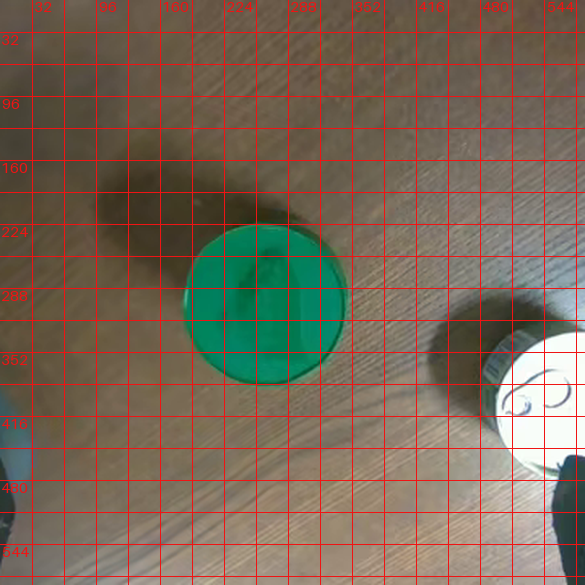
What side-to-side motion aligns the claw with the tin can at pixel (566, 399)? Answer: right: 0.14 m
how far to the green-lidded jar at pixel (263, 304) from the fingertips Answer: roughly 0.12 m
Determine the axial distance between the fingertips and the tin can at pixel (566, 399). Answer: roughly 0.14 m
